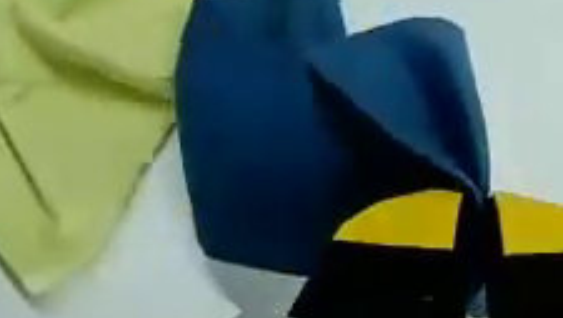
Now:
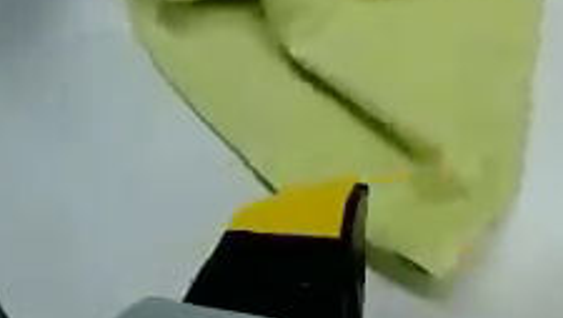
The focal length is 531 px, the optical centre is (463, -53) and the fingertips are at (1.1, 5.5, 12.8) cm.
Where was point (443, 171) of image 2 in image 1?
[58, 230]
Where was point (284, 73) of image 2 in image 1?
out of view
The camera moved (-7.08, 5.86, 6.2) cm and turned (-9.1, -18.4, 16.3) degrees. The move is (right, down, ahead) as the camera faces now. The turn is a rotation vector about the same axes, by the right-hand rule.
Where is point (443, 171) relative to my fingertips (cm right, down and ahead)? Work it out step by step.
Same point in image 1: (58, 230)
Lens distortion: too large to triangulate
Estimated depth: about 15.0 cm
Right of the camera: about -0.6 cm
Down from the camera: about 6.7 cm
Offset = (right, down, depth) - fingertips = (-0.6, 6.7, 15.0) - (1.1, 5.5, 12.8) = (-1.7, 1.2, 2.2) cm
Between the fingers? no
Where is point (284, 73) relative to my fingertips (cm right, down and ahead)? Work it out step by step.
Same point in image 1: out of view, so can't triangulate
Estimated depth: about 18.7 cm
Right of the camera: about -6.7 cm
Down from the camera: about 4.7 cm
Offset = (right, down, depth) - fingertips = (-6.7, 4.7, 18.7) - (1.1, 5.5, 12.8) = (-7.8, -0.8, 5.9) cm
Between the fingers? no
